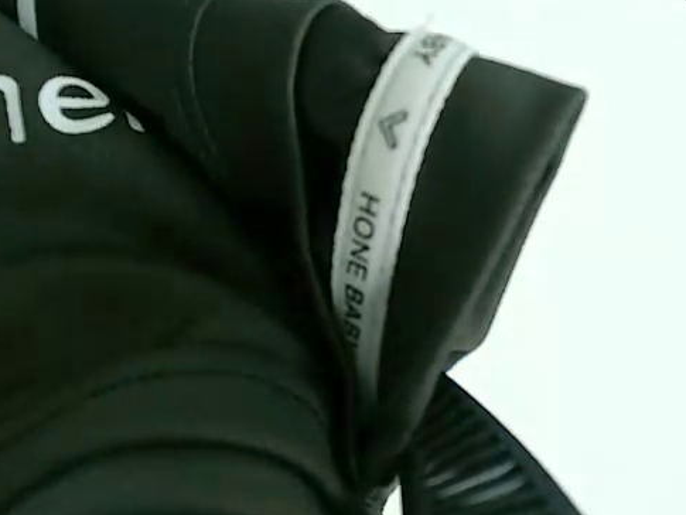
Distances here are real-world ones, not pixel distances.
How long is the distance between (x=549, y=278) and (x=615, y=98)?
9.1 cm

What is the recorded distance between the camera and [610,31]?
0.287 m

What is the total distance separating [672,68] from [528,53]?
8.7 cm

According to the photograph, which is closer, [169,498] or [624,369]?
[169,498]

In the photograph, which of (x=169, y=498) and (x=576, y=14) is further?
(x=576, y=14)

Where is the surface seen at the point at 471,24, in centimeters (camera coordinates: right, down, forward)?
(5.2, -9.3, 25.6)

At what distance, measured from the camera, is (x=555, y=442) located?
0.856ft

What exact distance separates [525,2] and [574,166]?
0.072 m

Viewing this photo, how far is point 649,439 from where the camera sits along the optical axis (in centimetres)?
28.1

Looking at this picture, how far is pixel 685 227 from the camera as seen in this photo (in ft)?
0.978

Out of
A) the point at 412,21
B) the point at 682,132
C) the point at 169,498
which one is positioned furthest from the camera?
the point at 682,132

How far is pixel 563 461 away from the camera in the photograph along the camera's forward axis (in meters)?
0.262

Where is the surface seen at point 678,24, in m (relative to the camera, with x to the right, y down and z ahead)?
(0.162, -0.112, 0.304)

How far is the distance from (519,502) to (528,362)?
18.0cm

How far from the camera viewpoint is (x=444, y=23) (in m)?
0.250

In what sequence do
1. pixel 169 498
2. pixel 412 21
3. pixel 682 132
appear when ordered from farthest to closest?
pixel 682 132 → pixel 412 21 → pixel 169 498

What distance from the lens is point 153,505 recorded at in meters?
0.086

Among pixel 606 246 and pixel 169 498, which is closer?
pixel 169 498

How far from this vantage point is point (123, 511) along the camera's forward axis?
85mm

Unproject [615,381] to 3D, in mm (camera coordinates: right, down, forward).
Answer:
(120, 54, 275)

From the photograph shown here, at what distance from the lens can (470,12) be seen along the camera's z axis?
256 mm

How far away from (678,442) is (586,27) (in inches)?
7.60

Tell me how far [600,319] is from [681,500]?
0.318 feet
